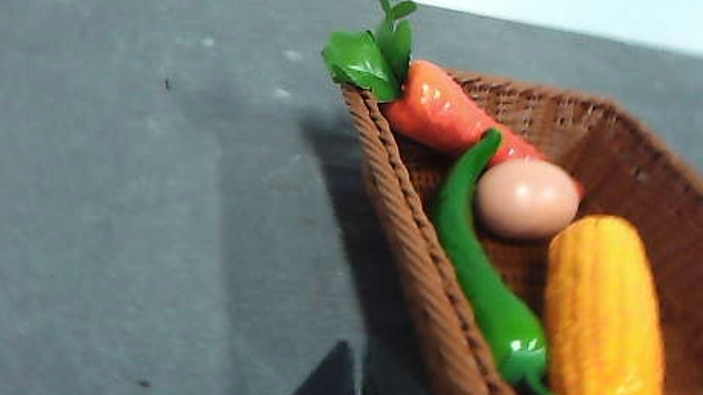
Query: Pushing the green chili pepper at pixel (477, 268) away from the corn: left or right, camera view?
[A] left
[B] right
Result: [A] left
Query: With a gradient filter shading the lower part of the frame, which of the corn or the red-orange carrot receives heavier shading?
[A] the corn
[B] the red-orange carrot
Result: [A] the corn
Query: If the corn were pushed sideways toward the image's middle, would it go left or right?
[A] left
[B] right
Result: [A] left
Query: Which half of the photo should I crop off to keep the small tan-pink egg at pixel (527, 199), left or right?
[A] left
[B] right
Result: [A] left
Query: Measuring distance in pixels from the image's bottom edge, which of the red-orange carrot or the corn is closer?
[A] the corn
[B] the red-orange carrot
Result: [A] the corn
